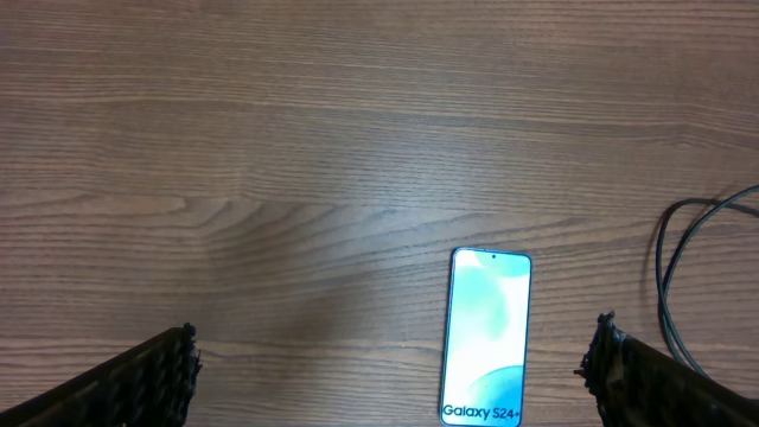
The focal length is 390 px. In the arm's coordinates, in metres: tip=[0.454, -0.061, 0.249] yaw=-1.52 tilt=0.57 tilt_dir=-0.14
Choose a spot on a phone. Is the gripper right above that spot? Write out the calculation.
Phone: pixel (491, 273)
Spot straight below the gripper: (344, 281)
Gap right in the picture ≈ 0.133 m
Gap up in the picture ≈ 0.007 m
Picture right, in the arm's axes = (cos(yaw), sin(yaw)) = (cos(-1.52), sin(-1.52)) = (0.051, -0.999)
Picture up, in the arm's axes = (-sin(yaw), cos(yaw)) = (0.999, 0.051)
Move = gap right * picture right + gap up * picture up = 0.133 * (0.051, -0.999) + 0.007 * (0.999, 0.051) = (0.014, -0.133) m
Goal = tip + move = (0.454, -0.061) + (0.014, -0.133) = (0.468, -0.194) m
Distance to move = sqrt(0.014^2 + (-0.133)^2) = 0.134 m
Lined up (within 0.02 m)? 0.134 >= 0.02, so no
